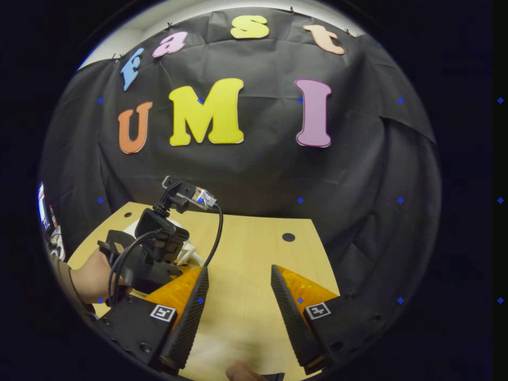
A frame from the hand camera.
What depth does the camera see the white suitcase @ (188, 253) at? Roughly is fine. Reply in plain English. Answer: Along the camera's viewing axis, the white suitcase @ (188, 253) is 21 in out.
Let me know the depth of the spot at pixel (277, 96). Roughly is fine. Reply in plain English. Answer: The image puts the spot at pixel (277, 96) at a depth of 24 in.
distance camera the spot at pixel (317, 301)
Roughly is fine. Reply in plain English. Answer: The spot at pixel (317, 301) lies at roughly 3 in from the camera.
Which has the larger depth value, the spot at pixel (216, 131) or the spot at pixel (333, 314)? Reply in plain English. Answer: Of the spot at pixel (216, 131) and the spot at pixel (333, 314), the more remote from the camera is the spot at pixel (216, 131).
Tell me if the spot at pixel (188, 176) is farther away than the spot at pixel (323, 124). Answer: yes
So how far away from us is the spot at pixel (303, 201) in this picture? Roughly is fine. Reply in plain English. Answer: Looking through the camera, the spot at pixel (303, 201) is about 32 in away.
